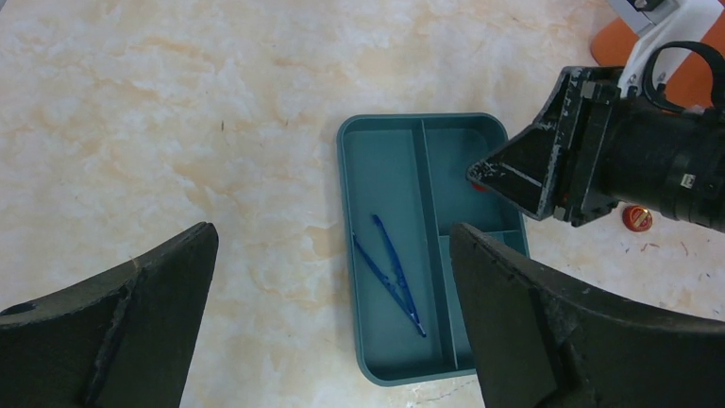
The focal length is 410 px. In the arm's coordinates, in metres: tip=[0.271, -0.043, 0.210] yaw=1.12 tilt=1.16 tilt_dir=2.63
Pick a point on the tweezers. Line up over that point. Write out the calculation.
Tweezers: at (406, 304)
Going straight down, the gripper lands at: (295, 270)
Offset right in the picture: about 0.093 m
Offset up in the picture: about -0.027 m
Picture right, in the arm's axes = (cos(yaw), sin(yaw)) = (cos(1.12), sin(1.12)) = (0.436, 0.900)
Picture up, in the arm's axes = (-sin(yaw), cos(yaw)) = (-0.900, 0.436)
Move = offset right * picture right + offset up * picture up = 0.093 * (0.436, 0.900) + (-0.027) * (-0.900, 0.436) = (0.065, 0.072) m
Goal = tip + move = (0.271, -0.043) + (0.065, 0.072) = (0.336, 0.029) m
Distance to move = sqrt(0.065^2 + 0.072^2) = 0.097 m
Lined up already (within 0.02 m)? 0.097 >= 0.02, so no
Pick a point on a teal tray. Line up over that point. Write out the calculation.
Teal tray: at (406, 153)
Going straight down, the gripper lands at: (295, 270)
Offset right in the picture: about 0.098 m
Offset up in the picture: about 0.106 m
Picture right, in the arm's axes = (cos(yaw), sin(yaw)) = (cos(1.12), sin(1.12)) = (0.436, 0.900)
Picture up, in the arm's axes = (-sin(yaw), cos(yaw)) = (-0.900, 0.436)
Move = offset right * picture right + offset up * picture up = 0.098 * (0.436, 0.900) + 0.106 * (-0.900, 0.436) = (-0.053, 0.134) m
Goal = tip + move = (0.271, -0.043) + (-0.053, 0.134) = (0.218, 0.091) m
Distance to move = sqrt((-0.053)^2 + 0.134^2) = 0.144 m
Lined up already (within 0.02 m)? 0.144 >= 0.02, so no
